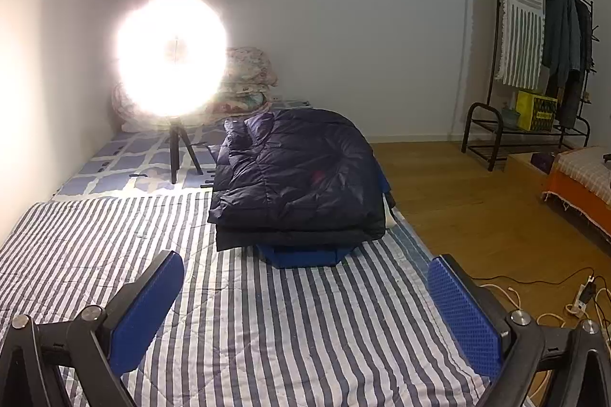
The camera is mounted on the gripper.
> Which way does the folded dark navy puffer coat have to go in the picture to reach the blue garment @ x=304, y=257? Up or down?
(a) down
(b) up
(a)
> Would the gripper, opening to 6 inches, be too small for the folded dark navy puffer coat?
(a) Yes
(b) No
(a)
